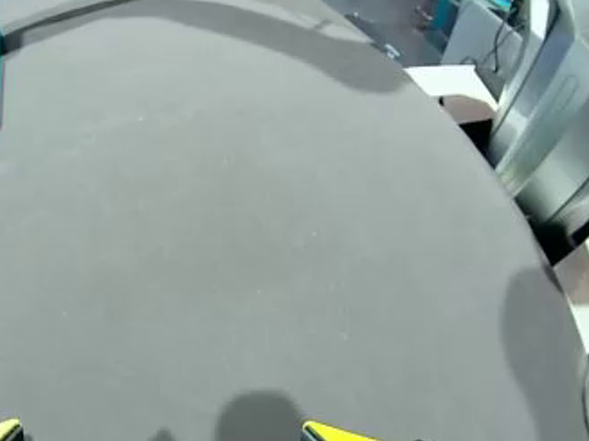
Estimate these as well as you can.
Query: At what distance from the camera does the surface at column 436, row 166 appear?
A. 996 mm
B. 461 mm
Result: B
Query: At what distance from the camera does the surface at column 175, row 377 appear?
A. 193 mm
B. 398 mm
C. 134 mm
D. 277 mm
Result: D
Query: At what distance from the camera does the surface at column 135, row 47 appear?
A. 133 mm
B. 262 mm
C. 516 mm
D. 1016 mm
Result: C
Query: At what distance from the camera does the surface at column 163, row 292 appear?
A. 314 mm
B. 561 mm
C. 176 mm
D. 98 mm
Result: A
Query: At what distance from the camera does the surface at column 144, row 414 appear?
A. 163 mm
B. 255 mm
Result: B
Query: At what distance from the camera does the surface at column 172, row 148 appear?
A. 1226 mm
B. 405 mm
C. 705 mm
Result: B
